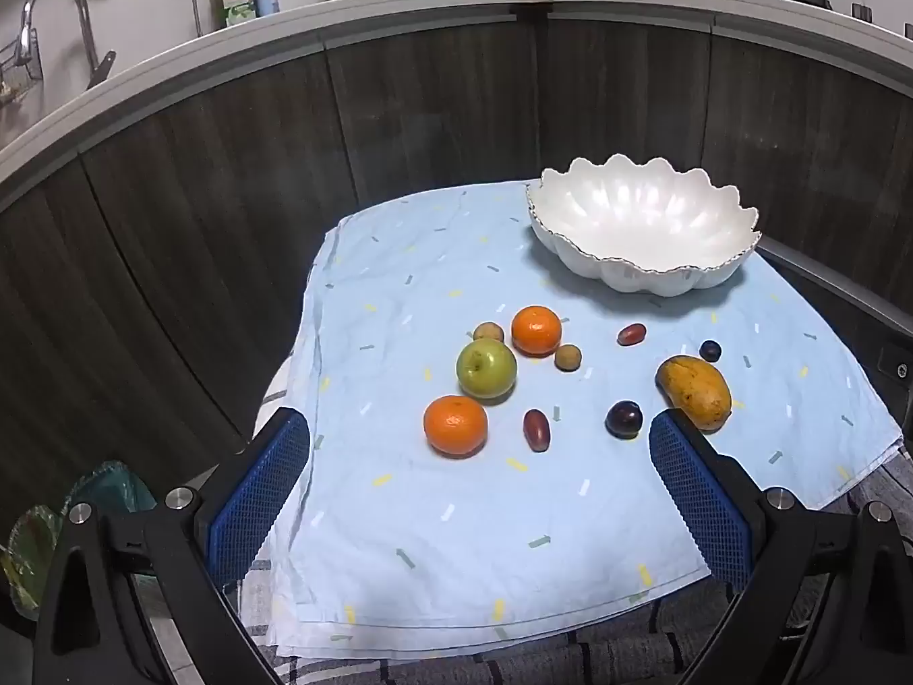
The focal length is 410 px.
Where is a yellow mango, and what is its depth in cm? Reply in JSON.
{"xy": [694, 392], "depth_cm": 27.7}
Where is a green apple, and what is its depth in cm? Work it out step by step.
Pixel: (486, 368)
Edges: (486, 338), (486, 400)
Apparent span = 400 - 338 = 62 px
Real span: about 4.9 cm
Distance = focal length * real span / apparent span = 410 * 4.9 / 62 = 32.4 cm
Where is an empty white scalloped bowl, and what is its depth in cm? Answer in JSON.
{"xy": [645, 228], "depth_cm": 52.0}
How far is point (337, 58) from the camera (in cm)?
53.3
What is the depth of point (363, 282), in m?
0.472
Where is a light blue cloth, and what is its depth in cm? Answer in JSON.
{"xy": [458, 529], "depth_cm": 24.5}
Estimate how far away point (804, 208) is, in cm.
48.6
